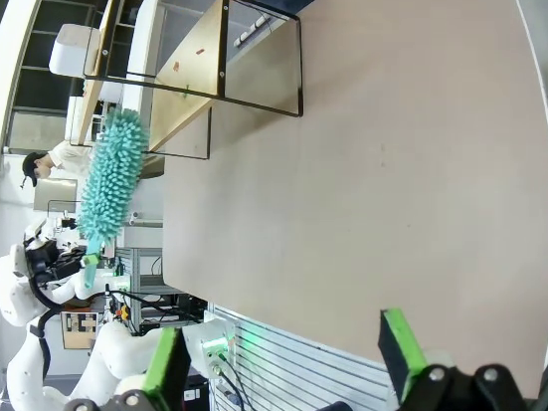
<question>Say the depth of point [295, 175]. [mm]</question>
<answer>616 millimetres</answer>
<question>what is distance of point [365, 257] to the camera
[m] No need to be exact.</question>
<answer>0.47 metres</answer>
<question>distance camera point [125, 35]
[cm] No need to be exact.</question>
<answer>428 centimetres</answer>
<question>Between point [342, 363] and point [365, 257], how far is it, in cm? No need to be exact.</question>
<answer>33 centimetres</answer>
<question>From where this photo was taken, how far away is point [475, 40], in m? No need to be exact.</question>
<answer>0.34 metres</answer>
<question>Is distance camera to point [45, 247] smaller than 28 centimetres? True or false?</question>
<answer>False</answer>
